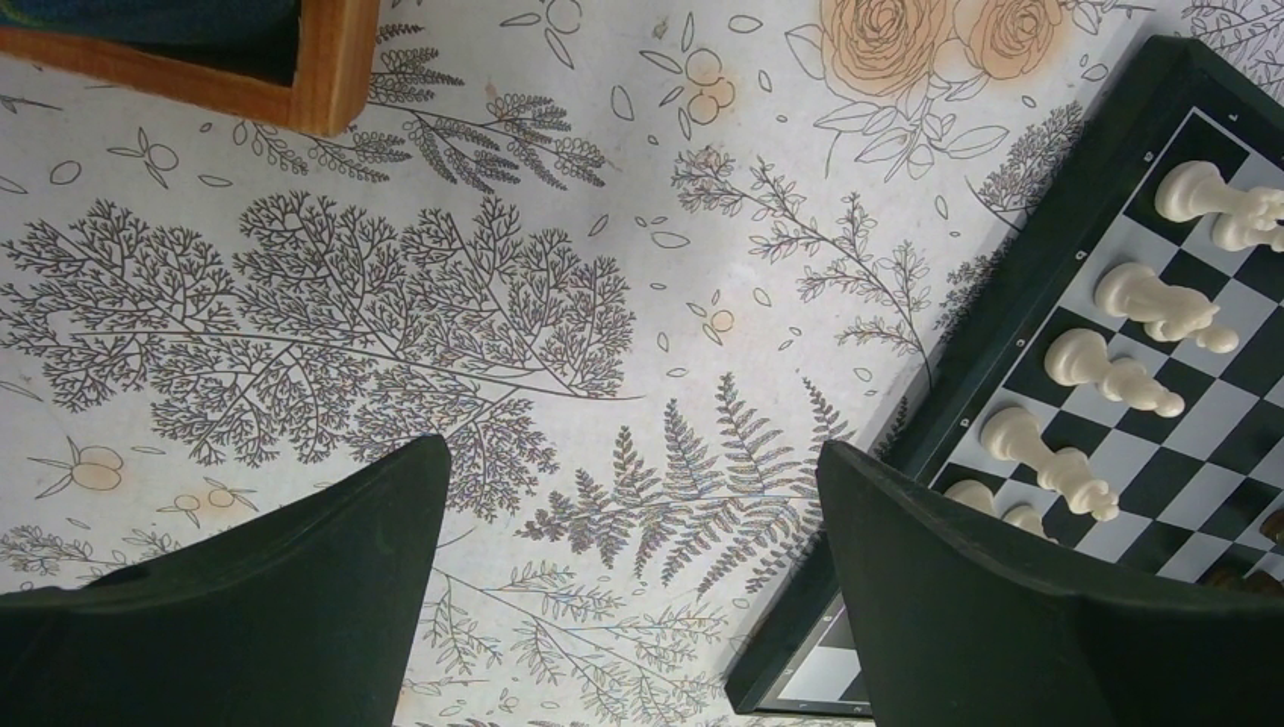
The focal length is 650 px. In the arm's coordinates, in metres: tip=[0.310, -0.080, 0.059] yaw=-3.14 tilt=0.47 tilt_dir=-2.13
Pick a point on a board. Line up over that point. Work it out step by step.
Board: at (1192, 468)
Going straight down, the gripper lands at: (591, 354)
Error right in the picture ≈ 0.247 m
Error up in the picture ≈ -0.073 m
Picture right, in the arm's axes = (cos(yaw), sin(yaw)) = (cos(-3.14), sin(-3.14)) = (-1.000, -0.002)
Picture up, in the arm's axes = (-sin(yaw), cos(yaw)) = (0.002, -1.000)
Move = error right × picture right + error up × picture up = 0.247 × (-1.000, -0.002) + (-0.073) × (0.002, -1.000) = (-0.247, 0.073) m
New position = tip + move = (0.310, -0.080) + (-0.247, 0.073) = (0.063, -0.007) m
Distance to move = √((-0.247)² + 0.073²) = 0.258 m
Lined up already (within 0.02 m)? 0.258 ≥ 0.02, so no
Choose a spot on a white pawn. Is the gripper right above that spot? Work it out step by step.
White pawn: at (1077, 362)
Going straight down, the gripper lands at: (591, 354)
Error right in the picture ≈ 0.155 m
Error up in the picture ≈ -0.008 m
Picture right, in the arm's axes = (cos(yaw), sin(yaw)) = (cos(-3.14), sin(-3.14)) = (-1.000, -0.002)
Picture up, in the arm's axes = (-sin(yaw), cos(yaw)) = (0.002, -1.000)
Move = error right × picture right + error up × picture up = 0.155 × (-1.000, -0.002) + (-0.008) × (0.002, -1.000) = (-0.155, 0.008) m
New position = tip + move = (0.310, -0.080) + (-0.155, 0.008) = (0.155, -0.072) m
Distance to move = √((-0.155)² + 0.008²) = 0.155 m
Lined up (within 0.02 m)? 0.155 ≥ 0.02, so no
